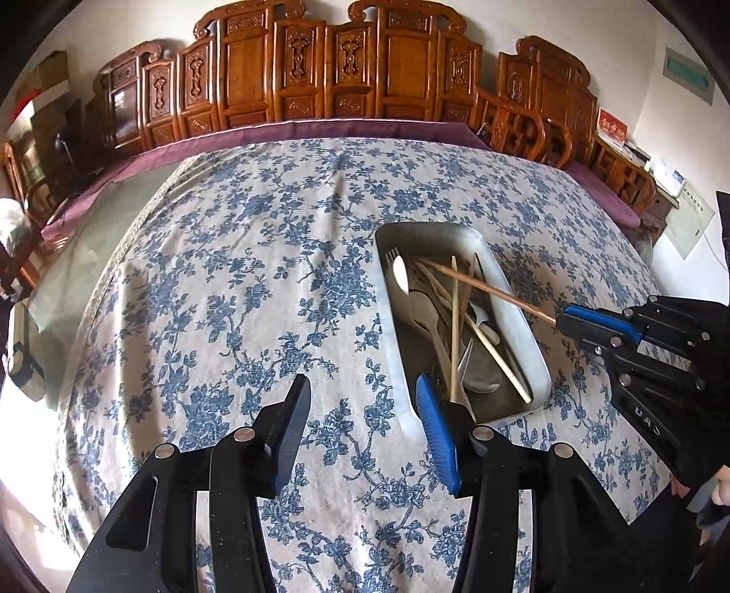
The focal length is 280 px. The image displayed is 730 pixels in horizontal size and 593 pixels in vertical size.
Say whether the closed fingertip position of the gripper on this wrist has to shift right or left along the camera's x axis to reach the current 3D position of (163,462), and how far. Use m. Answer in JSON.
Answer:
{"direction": "left", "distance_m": 0.060}

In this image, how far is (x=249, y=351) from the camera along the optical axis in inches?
9.78

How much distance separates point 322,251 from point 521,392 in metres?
0.260

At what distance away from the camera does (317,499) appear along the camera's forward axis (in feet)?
0.582

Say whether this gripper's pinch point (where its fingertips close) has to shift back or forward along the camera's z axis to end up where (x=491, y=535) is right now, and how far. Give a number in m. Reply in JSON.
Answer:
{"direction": "back", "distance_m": 0.090}

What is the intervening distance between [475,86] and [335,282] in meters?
1.283

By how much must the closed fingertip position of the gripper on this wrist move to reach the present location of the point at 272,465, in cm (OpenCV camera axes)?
(-2.7, 1.0, -6.1)

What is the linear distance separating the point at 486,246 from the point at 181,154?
115.5 cm

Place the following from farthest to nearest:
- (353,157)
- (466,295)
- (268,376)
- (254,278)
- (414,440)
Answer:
(353,157), (254,278), (466,295), (268,376), (414,440)

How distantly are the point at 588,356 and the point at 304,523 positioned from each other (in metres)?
0.351

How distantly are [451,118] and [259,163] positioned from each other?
1019 mm

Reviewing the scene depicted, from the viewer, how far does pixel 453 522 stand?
16.8cm

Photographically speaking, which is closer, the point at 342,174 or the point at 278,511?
the point at 278,511

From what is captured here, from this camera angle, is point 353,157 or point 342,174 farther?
point 353,157

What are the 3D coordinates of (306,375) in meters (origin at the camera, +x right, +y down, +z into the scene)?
(-0.051, 0.057, 0.239)

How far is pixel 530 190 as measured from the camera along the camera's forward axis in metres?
0.489

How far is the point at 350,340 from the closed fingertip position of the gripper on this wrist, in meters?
0.132

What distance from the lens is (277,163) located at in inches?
18.65

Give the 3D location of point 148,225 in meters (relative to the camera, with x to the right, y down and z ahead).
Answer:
(-0.371, -0.147, 0.361)

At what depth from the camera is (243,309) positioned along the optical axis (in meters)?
0.275

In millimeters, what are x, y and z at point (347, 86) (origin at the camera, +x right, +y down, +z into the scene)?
(-74, -959, 918)

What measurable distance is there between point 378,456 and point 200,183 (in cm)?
54.2

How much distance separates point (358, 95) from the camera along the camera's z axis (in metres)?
0.951

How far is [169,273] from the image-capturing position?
0.302 metres

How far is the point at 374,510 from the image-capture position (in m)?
0.174

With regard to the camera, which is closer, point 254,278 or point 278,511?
point 278,511

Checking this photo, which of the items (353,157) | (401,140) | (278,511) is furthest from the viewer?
(401,140)
